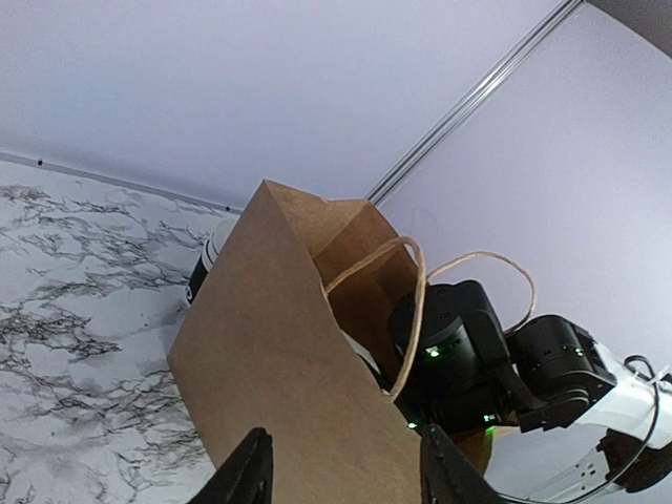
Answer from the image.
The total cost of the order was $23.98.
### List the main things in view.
A brown paper bag with handles, a black and white robot arm, a white marble-patterned surface, pale panels, and dark gripper fingers at the bottom edge.

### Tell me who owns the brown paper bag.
I can't tell from the photo who owns the bag.

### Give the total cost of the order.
$23.98

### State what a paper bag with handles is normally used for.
It is normally used for carrying items such as shopping or takeaway food.

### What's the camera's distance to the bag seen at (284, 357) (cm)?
25.6 centimetres

